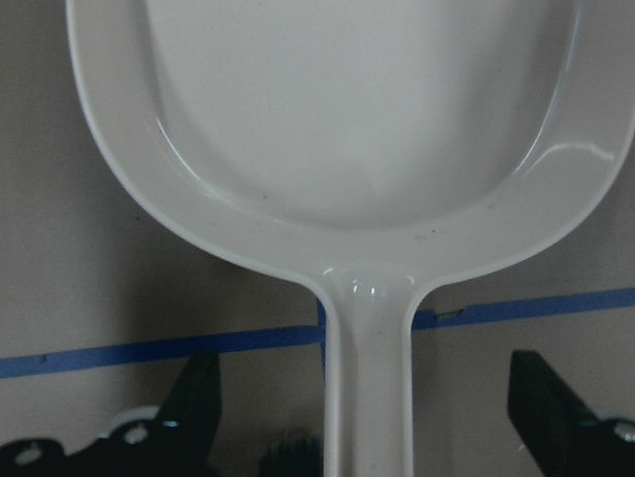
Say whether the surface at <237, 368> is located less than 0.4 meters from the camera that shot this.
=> Yes
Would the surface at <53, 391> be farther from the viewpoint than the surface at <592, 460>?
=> Yes
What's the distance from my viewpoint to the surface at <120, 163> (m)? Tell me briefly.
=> 0.178 meters or so.
